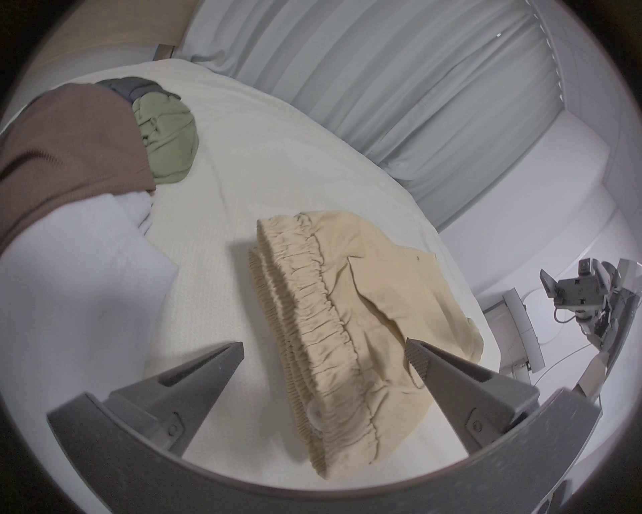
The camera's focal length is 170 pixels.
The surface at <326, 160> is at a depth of 408 millimetres.
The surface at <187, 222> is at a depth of 116 millimetres.
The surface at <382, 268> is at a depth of 185 millimetres.
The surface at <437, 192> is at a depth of 1407 millimetres.
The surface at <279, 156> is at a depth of 265 millimetres.
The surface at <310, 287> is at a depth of 98 millimetres.
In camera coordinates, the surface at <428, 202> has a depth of 1508 millimetres.
